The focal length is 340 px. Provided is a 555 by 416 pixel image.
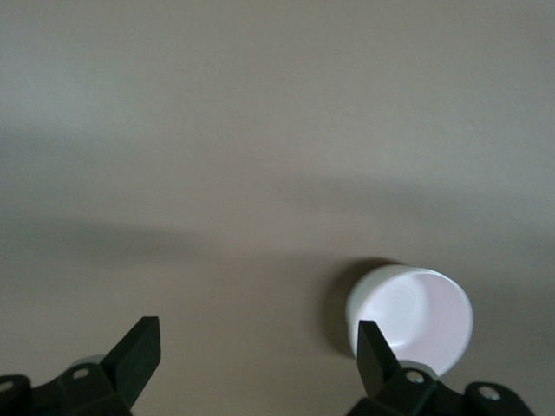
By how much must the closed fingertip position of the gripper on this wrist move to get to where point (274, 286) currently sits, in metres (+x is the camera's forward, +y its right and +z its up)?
(0.178, 0.004, -0.014)

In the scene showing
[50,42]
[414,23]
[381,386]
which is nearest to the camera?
[381,386]

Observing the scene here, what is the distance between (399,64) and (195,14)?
19.3cm

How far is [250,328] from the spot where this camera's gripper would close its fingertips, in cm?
19.3

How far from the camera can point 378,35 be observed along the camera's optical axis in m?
0.31

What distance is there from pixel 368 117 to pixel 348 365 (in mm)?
266

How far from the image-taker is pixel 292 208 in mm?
331

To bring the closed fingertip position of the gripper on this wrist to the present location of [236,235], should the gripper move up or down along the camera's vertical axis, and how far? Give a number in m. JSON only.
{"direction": "up", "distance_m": 0.039}

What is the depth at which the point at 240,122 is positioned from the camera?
12.22 inches

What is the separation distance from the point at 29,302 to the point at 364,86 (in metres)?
0.38

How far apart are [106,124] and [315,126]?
18.9cm

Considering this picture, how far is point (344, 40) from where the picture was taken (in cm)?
31.0

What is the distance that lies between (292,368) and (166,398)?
0.445 ft

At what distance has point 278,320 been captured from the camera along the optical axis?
0.35 m

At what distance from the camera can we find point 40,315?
0.32 m

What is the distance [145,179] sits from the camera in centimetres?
30.7

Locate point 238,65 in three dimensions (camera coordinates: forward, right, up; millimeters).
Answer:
(301, -38, 132)

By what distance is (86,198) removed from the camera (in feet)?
0.99

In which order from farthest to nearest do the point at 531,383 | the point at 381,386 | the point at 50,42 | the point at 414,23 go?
the point at 531,383 → the point at 414,23 → the point at 50,42 → the point at 381,386

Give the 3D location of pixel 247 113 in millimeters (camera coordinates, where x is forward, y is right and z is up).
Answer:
(310, -30, 90)

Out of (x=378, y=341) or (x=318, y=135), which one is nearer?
(x=378, y=341)

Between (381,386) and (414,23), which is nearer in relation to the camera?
(381,386)

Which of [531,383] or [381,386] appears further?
[531,383]

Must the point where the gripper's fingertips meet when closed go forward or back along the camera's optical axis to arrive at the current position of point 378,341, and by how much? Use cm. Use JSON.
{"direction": "back", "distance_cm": 3.6}

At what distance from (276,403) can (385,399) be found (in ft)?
1.05

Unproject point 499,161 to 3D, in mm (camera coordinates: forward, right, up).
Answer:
(352, 232, 53)

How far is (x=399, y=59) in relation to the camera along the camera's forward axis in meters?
0.32
